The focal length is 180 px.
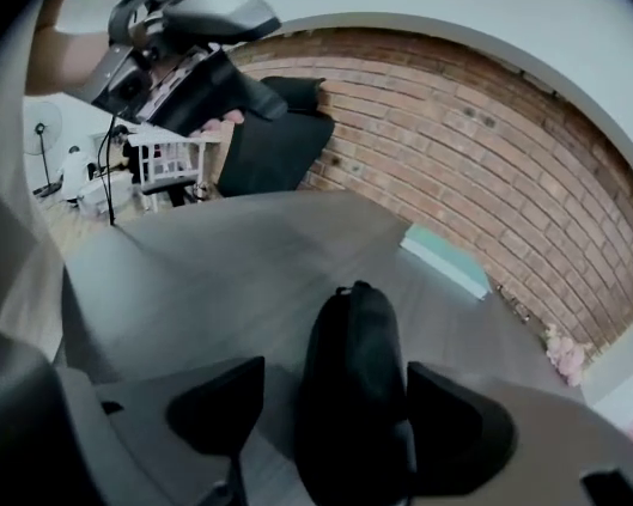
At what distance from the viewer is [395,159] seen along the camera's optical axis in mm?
585

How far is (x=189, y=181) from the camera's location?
0.72m

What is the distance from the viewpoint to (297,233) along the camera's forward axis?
0.32 m

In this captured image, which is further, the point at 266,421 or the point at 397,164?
the point at 397,164

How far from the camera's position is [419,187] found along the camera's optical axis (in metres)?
0.56

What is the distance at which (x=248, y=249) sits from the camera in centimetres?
24.9

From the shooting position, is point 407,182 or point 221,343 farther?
point 407,182

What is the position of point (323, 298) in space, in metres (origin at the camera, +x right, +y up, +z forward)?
(0.008, -0.055, 0.212)

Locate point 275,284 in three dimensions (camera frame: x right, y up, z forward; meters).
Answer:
(-0.049, -0.036, 0.211)

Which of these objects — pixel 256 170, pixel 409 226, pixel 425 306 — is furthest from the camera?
pixel 256 170

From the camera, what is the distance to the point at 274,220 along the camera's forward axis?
33.7cm

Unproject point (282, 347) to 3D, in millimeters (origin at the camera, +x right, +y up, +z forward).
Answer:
(-31, -84, 149)

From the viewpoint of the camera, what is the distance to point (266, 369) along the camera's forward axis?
0.13m

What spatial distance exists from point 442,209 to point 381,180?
0.25 m

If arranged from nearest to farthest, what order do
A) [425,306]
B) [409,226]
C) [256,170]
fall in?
1. [425,306]
2. [409,226]
3. [256,170]

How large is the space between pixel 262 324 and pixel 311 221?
0.26 metres

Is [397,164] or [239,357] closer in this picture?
[239,357]

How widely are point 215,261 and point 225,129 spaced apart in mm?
1360

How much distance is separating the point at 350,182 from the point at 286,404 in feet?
2.45

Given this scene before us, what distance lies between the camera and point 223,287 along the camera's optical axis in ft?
0.61

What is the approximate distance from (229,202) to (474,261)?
2.188 feet

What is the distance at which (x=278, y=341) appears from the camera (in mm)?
152

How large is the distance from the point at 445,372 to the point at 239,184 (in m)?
0.93
